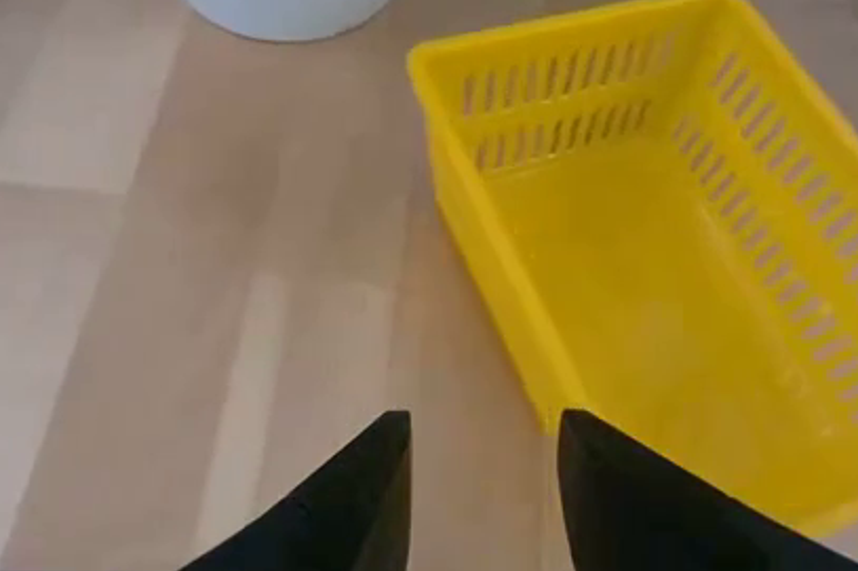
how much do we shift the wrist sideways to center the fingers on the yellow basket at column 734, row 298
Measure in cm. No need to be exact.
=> Right by 10 cm.
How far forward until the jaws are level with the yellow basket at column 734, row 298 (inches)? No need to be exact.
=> 5 in.
